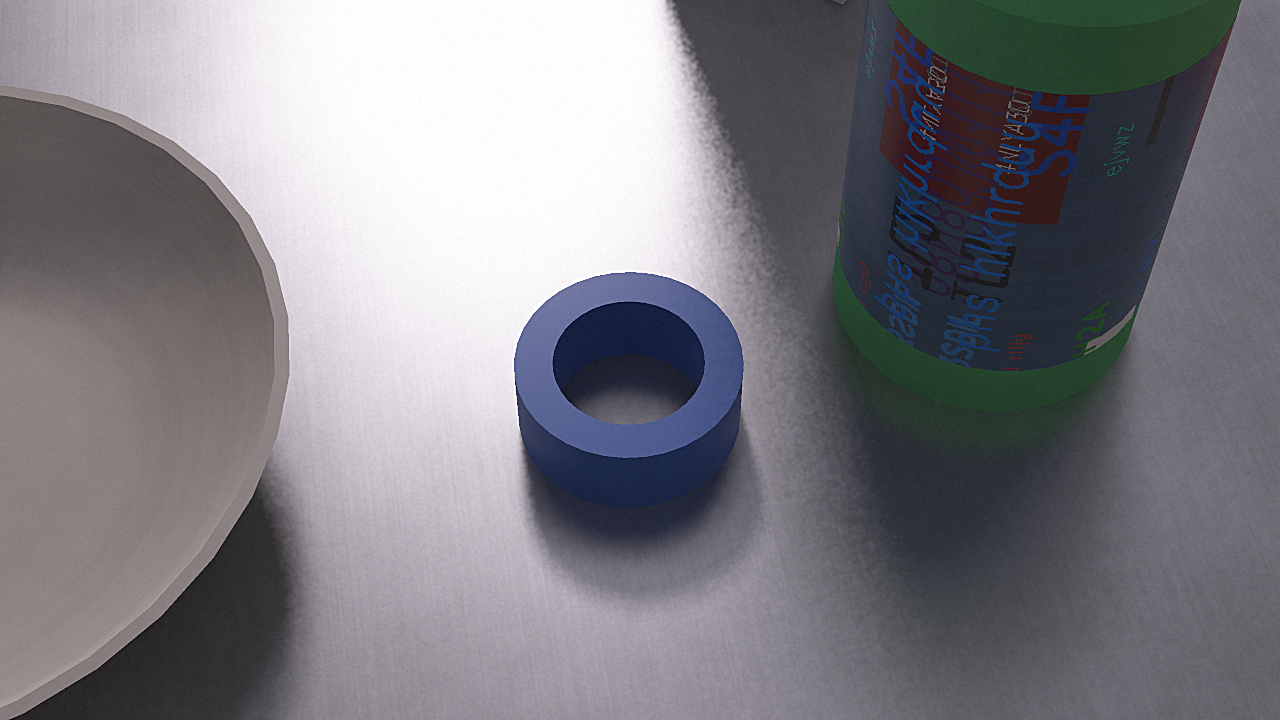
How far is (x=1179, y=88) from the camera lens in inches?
13.73

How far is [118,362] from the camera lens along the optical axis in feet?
1.388

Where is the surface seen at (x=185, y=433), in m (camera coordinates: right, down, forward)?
(-0.095, 0.015, 0.405)

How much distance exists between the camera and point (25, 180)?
0.437m

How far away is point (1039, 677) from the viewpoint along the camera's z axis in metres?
0.383

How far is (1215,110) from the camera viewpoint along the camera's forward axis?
47.4cm

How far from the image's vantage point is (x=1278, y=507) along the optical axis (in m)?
0.406

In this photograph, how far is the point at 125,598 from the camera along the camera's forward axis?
0.377 meters

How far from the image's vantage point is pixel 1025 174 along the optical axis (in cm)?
36.0

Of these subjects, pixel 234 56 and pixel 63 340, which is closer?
pixel 63 340

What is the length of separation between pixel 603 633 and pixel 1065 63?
0.473 feet

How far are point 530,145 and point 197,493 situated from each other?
0.416 feet

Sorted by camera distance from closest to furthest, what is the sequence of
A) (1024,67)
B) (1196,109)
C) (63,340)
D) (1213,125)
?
(1024,67) < (1196,109) < (63,340) < (1213,125)

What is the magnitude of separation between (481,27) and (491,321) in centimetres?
9.4

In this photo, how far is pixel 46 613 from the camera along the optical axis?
385 millimetres

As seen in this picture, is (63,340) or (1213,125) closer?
(63,340)

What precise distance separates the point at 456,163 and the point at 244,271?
0.243ft

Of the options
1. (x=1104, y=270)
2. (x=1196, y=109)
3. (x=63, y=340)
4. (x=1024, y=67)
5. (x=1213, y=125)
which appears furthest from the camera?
(x=1213, y=125)

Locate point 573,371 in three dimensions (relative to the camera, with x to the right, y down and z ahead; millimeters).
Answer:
(-15, 3, 426)

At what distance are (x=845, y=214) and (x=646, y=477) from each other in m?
0.072

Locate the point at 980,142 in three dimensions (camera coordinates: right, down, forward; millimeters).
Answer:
(63, -40, 357)

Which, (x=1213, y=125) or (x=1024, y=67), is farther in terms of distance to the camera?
(x=1213, y=125)

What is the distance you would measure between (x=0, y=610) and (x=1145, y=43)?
24.6 cm
